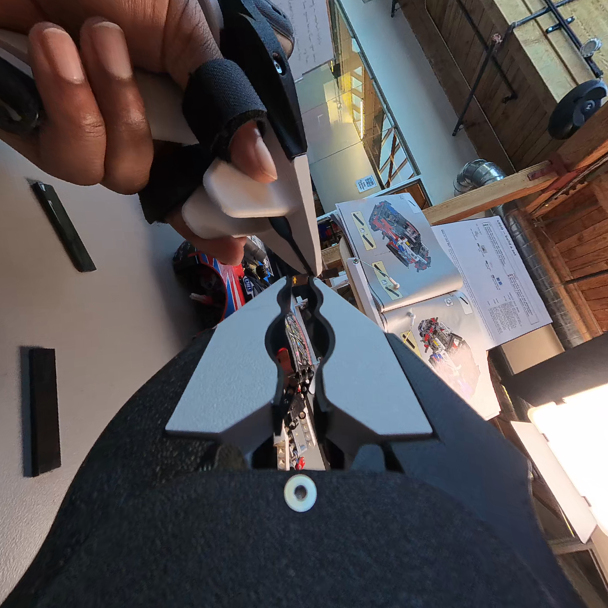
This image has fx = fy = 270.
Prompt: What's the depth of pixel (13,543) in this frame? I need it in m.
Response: 0.088 metres

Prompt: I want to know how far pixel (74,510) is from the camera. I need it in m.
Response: 0.050 metres

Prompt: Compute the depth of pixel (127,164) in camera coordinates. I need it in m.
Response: 0.111 metres

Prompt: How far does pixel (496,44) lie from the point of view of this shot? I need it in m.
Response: 2.714 metres

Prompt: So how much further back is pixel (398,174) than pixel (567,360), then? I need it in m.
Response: 3.776 metres

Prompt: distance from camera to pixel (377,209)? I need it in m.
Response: 0.571 metres

